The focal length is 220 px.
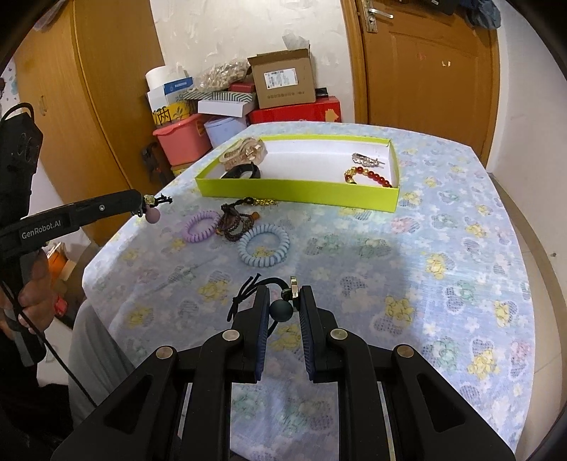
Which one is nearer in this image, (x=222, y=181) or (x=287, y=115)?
(x=222, y=181)

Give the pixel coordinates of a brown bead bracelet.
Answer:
(234, 222)

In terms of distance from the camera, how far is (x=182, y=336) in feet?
0.53

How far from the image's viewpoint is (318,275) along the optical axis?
187 mm

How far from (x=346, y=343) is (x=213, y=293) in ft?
0.50

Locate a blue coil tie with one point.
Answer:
[264,250]

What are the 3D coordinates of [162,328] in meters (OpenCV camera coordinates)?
(-0.112, 0.084, 0.168)

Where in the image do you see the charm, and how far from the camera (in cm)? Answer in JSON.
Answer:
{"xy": [153, 215], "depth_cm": 17.6}

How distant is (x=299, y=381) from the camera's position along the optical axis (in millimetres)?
126

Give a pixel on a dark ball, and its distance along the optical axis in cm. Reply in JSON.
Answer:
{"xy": [281, 310], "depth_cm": 11.4}

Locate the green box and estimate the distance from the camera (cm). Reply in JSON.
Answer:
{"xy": [298, 193], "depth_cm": 25.2}

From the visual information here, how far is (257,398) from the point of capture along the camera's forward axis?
120 mm

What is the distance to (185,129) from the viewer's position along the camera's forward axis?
0.79 metres

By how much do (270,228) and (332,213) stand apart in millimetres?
71

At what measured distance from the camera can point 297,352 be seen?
0.466 feet

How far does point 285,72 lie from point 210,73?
0.30m

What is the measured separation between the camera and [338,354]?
0.07m

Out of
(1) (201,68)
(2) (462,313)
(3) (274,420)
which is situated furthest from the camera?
(1) (201,68)

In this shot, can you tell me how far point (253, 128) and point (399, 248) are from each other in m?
0.50

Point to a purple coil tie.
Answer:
[199, 227]

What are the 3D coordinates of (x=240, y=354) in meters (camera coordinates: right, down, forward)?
(-0.014, 0.039, 0.065)

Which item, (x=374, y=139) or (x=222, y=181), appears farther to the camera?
(x=374, y=139)

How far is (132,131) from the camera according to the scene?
691 mm
